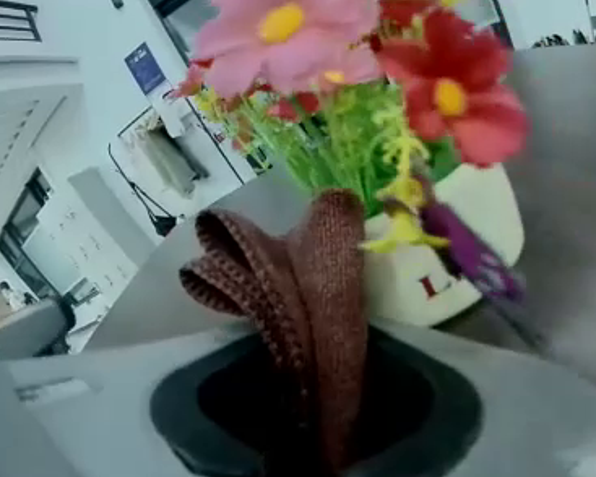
Prompt: When you look at this photo, can you tell me which of the two, pixel (112,331) or pixel (125,64), is positioned farther away from the camera that took it?
Response: pixel (125,64)

Prompt: How far is pixel (119,203) from me, looking through this camera in feet?
Response: around 8.4 ft

Prompt: how far away is pixel (104,137) from the camera in this shot
Report lengths in feet.
Response: around 7.0 ft

Prompt: Please tell me the depth of pixel (111,289) as seen from the camera. Report lengths in feet.
Response: around 9.3 ft

Prompt: Please report the distance between the lens and pixel (112,292). Report lengths in feet.
Response: around 9.4 ft

Prompt: What's the spatial distance between pixel (220,154) and pixel (119,203) in feet?
Response: around 4.7 ft

Prompt: What is the distance between the camera and pixel (220,154) in feet?
Response: around 7.4 ft

